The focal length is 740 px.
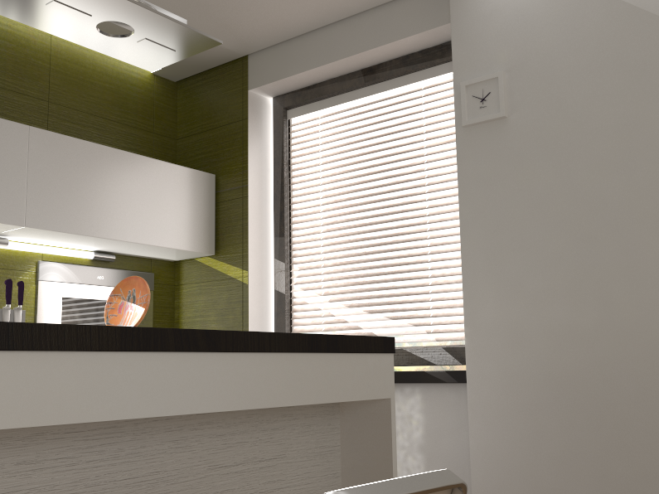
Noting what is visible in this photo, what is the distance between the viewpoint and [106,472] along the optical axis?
1.73 meters

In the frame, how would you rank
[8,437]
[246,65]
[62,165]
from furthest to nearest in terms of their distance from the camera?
[246,65]
[62,165]
[8,437]

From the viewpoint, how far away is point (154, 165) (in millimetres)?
3590

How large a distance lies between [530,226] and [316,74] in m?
1.48

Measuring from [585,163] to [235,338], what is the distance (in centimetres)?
147

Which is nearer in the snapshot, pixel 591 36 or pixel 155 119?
pixel 591 36

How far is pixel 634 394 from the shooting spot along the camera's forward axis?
2401 millimetres

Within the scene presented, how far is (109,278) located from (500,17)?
2.21 m

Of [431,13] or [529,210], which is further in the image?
[431,13]

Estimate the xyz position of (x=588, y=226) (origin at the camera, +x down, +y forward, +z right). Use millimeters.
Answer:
(-70, 2557, 903)

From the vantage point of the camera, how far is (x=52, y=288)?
11.3 ft

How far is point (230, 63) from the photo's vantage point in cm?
397

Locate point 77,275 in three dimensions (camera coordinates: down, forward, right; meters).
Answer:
(0.14, 3.54, -1.21)

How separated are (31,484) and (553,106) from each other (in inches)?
82.8

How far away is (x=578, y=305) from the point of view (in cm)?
255

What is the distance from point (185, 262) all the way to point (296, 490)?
78.8 inches

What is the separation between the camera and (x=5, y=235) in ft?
10.5

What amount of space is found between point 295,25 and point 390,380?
6.37 feet

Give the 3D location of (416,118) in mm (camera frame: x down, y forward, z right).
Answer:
(-594, 3421, 404)

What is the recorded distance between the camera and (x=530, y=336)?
104 inches

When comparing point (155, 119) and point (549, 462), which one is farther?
point (155, 119)

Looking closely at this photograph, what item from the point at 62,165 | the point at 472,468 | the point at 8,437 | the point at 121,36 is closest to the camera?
the point at 8,437

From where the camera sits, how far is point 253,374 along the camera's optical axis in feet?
6.10
